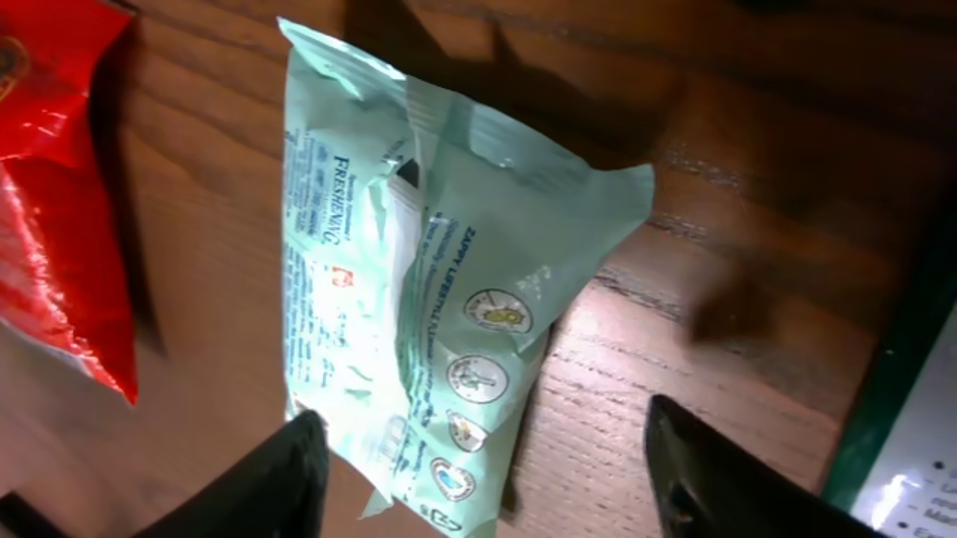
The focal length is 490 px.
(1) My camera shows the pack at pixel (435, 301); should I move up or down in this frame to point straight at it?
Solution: Up
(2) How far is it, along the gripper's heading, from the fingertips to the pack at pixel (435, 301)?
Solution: 8 millimeters
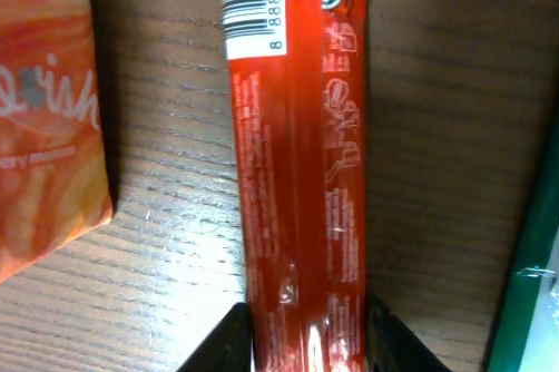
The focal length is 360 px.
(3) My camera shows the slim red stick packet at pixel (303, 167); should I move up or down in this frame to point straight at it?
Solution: Up
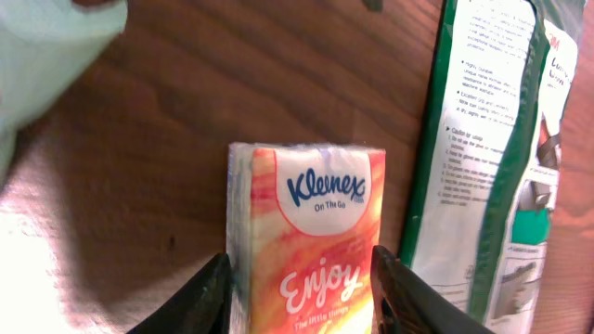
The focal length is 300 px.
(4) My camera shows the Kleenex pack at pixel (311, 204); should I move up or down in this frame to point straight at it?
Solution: Up
